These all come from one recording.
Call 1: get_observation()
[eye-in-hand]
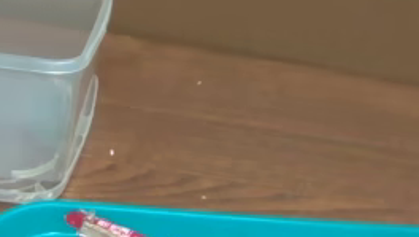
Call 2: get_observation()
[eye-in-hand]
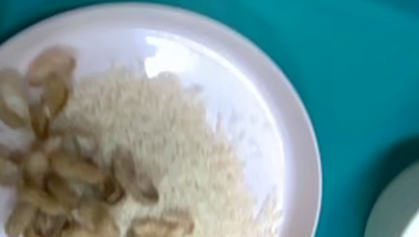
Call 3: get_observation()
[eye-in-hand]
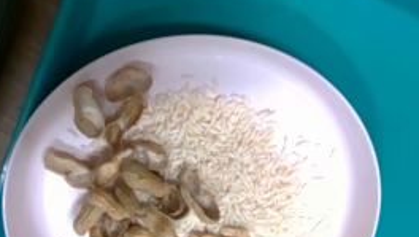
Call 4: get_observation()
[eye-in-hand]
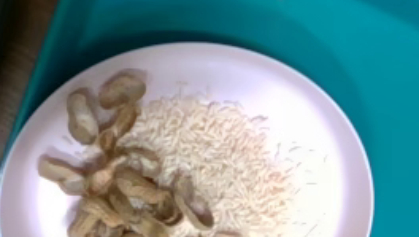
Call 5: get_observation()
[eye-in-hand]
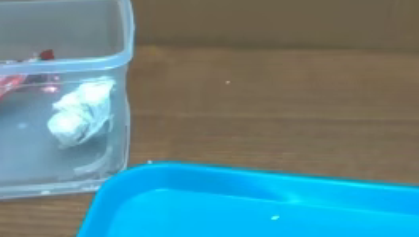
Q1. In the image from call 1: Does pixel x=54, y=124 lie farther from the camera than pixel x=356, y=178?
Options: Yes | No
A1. No

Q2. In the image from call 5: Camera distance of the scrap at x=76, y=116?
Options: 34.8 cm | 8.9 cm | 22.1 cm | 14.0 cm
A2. 34.8 cm

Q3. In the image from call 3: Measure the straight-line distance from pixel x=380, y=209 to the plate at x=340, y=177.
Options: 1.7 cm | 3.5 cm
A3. 3.5 cm

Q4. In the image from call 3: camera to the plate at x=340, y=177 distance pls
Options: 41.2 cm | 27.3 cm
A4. 27.3 cm

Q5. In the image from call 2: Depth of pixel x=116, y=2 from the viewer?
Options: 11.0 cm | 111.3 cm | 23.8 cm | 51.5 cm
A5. 23.8 cm

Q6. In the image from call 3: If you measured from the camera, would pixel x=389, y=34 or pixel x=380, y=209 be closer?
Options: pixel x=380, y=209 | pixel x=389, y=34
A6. pixel x=389, y=34

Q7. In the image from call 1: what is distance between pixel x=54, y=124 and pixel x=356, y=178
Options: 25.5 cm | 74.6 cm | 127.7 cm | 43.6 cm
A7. 25.5 cm

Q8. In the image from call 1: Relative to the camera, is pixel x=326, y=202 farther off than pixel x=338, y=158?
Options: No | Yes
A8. No

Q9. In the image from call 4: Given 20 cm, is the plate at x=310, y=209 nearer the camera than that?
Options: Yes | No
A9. No

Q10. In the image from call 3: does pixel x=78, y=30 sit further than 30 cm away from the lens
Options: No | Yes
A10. No

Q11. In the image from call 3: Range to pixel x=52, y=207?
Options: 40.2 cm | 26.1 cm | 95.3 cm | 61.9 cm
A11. 26.1 cm

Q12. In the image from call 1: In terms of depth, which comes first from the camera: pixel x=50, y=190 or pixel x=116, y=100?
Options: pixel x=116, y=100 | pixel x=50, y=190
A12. pixel x=50, y=190

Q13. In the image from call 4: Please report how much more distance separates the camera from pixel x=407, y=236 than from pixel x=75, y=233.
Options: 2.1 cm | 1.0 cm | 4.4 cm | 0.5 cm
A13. 4.4 cm

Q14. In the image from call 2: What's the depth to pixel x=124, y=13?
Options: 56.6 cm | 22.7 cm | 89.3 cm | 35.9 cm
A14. 22.7 cm

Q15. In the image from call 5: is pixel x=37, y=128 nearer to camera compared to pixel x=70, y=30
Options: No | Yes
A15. Yes

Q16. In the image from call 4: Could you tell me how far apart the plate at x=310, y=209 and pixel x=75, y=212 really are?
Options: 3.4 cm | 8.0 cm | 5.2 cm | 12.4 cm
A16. 12.4 cm

